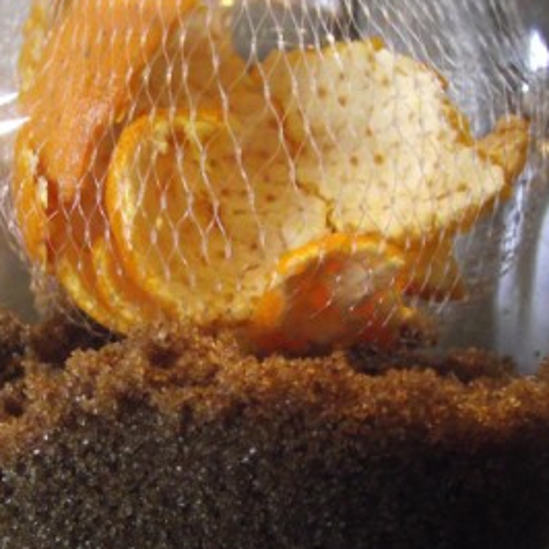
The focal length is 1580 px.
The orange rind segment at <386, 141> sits 24 cm from the camera.
